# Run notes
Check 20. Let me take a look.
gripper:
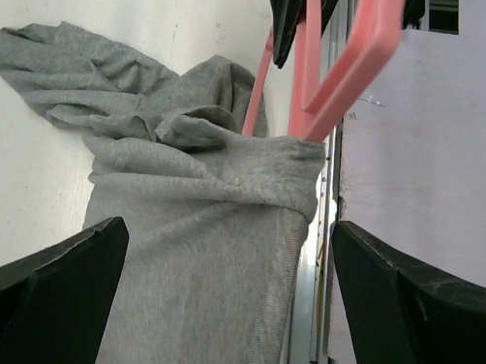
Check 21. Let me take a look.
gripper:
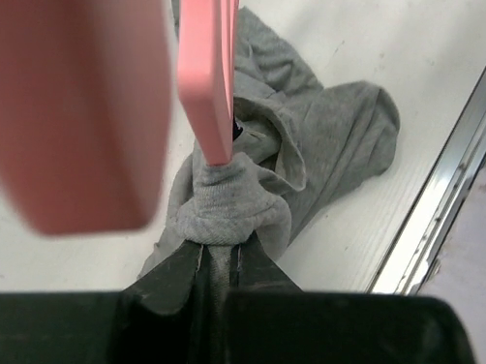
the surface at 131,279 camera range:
16.0 inches
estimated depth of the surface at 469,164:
15.8 inches
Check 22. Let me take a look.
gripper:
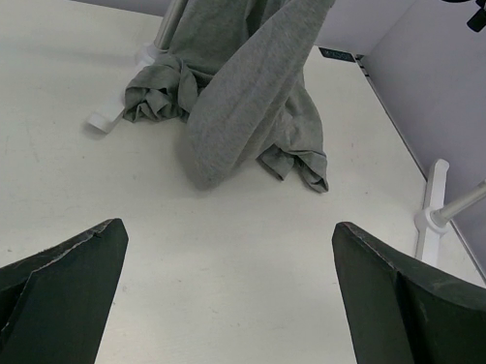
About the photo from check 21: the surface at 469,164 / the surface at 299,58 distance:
8.7 inches
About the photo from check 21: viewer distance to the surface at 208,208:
4.8 inches
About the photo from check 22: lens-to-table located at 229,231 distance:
20.9 inches
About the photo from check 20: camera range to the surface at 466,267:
15.4 inches
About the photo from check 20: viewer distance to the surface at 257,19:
17.4 inches
